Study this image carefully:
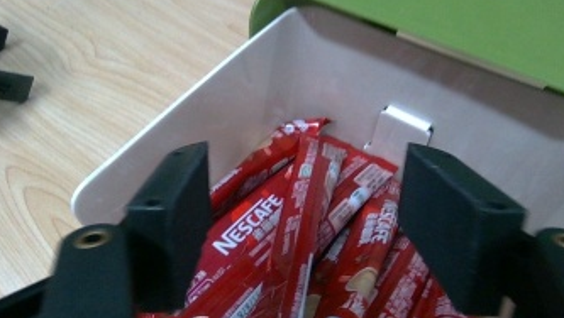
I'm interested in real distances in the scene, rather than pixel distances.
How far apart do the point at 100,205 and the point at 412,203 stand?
0.103m

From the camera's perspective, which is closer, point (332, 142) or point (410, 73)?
point (410, 73)

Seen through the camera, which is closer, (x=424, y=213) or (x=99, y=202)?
(x=424, y=213)

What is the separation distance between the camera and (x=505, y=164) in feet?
0.520

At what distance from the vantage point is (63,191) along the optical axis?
0.826 ft

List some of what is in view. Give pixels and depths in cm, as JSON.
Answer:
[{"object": "sachets", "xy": [309, 197], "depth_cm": 14.7}, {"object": "white box wall", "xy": [190, 127], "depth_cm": 14.8}]

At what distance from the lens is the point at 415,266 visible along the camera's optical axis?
0.159 metres

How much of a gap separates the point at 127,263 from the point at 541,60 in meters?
0.141

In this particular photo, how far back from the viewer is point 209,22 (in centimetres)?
36.1

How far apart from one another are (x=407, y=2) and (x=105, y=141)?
0.232 m

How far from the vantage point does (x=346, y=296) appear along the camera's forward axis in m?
0.122

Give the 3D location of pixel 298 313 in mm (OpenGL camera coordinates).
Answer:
(4, -42, -100)

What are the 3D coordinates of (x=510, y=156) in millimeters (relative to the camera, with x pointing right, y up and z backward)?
(94, 1, -155)

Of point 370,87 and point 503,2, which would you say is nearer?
point 503,2

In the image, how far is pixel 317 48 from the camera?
0.180m

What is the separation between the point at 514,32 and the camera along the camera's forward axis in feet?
0.450

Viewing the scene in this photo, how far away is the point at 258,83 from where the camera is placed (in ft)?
0.570
